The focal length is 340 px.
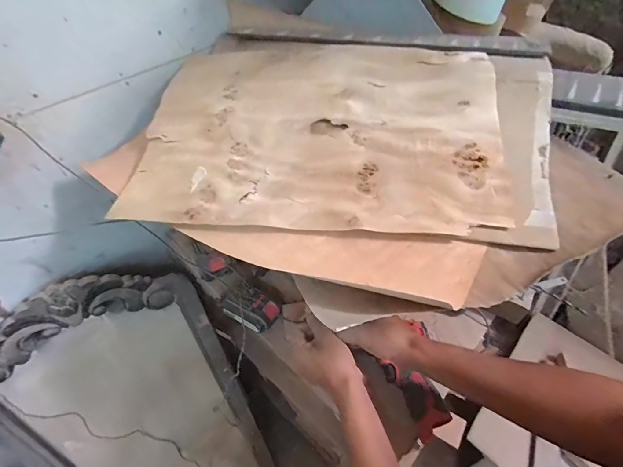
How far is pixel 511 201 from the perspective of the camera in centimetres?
36.6

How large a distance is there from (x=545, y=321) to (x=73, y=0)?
1.54m

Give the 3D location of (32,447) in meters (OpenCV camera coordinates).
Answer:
(-0.573, 0.439, 0.698)

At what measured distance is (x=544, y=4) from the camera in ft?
1.90

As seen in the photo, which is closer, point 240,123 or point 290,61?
point 240,123

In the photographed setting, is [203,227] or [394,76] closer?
[203,227]

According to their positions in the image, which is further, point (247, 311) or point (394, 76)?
point (247, 311)

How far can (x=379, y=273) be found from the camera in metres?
0.35

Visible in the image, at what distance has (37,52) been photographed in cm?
45.5

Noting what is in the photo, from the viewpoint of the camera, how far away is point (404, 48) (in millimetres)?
509

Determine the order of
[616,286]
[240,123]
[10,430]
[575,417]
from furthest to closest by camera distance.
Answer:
[616,286] → [10,430] → [240,123] → [575,417]

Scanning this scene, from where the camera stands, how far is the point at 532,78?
44.6cm

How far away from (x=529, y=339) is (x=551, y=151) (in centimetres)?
101.0

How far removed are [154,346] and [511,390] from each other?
1313 millimetres

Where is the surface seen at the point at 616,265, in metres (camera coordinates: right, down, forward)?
(0.987, 0.105, 1.101)

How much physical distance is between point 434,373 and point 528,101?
36.5 cm

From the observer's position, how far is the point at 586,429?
337 millimetres

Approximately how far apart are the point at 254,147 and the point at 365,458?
0.41 m

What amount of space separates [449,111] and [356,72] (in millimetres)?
151

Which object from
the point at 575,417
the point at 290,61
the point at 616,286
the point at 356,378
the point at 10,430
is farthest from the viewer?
the point at 616,286

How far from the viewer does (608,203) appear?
36.1 centimetres

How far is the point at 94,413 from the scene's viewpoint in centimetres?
95.6

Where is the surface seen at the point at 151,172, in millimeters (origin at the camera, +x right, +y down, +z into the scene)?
(-232, -88, 494)
